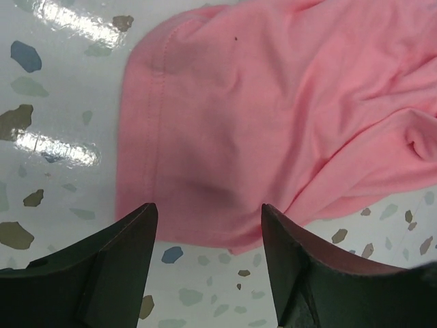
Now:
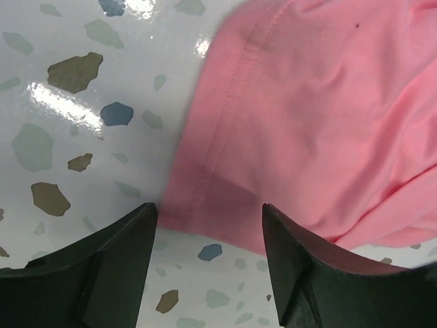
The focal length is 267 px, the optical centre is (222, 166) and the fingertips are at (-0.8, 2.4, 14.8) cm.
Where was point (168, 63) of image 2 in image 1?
[90, 100]
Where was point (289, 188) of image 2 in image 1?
[224, 183]
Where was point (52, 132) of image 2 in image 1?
[3, 177]
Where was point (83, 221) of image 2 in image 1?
[48, 248]
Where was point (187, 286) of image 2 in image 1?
[159, 290]
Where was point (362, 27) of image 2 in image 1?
[242, 39]
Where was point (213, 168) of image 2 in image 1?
[153, 180]
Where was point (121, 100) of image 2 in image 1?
[58, 139]
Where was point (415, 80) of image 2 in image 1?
[310, 69]
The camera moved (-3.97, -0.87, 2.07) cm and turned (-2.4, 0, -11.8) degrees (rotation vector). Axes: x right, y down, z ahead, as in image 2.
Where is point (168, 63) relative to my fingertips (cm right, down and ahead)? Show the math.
Same point in image 1: (90, 100)
Lens distortion: small
Without the rotation = (90, 100) rotated by (2.4, 0, 11.8) degrees = (106, 62)
Parallax in x = 106 − 168 = -62 px
Pixels from centre = 106 − 222 = -116 px
Depth = (focal length × move right − pixels from centre × move ahead) ÷ parallax = (267 × (-3.97) − (-116) × 2.07) ÷ (-62) = (-1059.99 − (-240.12)) ÷ (-62) = -819.87 ÷ (-62) = 13.2 cm
Right of the camera = (x − centre x) × depth ÷ focal length = (168 − 222) × 13.2 ÷ 267 = -2.7 cm
Down from the camera = (y − centre y) × depth ÷ focal length = (63 − 166) × 13.2 ÷ 267 = -5.1 cm
From the fingertips = (right, down, depth) − fingertips = (-2.7, -5.1, 13.2) − (-0.8, 2.4, 14.8) = (-1.9, -7.5, -1.6) cm
Would the fingertips close on that exact spot? no
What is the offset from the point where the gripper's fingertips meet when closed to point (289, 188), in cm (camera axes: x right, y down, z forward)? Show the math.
Same point in image 1: (224, 183)
Lens distortion: small
Without the rotation = (224, 183) rotated by (2.4, 0, 11.8) degrees = (222, 172)
Parallax in x = 222 − 289 = -67 px
Pixels from centre = 222 − 222 = 0 px
Depth = (focal length × move right − pixels from centre × move ahead) ÷ parallax = (267 × (-3.97) − 0 × 2.07) ÷ (-67) = (-1059.99 − 0) ÷ (-67) = -1059.99 ÷ (-67) = 15.8 cm
Right of the camera = (x − centre x) × depth ÷ focal length = (289 − 222) × 15.8 ÷ 267 = 4.0 cm
Down from the camera = (y − centre y) × depth ÷ focal length = (188 − 166) × 15.8 ÷ 267 = 1.3 cm
From the fingertips = (right, down, depth) − fingertips = (4.0, 1.3, 15.8) − (-0.8, 2.4, 14.8) = (4.8, -1.1, 1.0) cm
Would the fingertips close on that exact spot? maybe
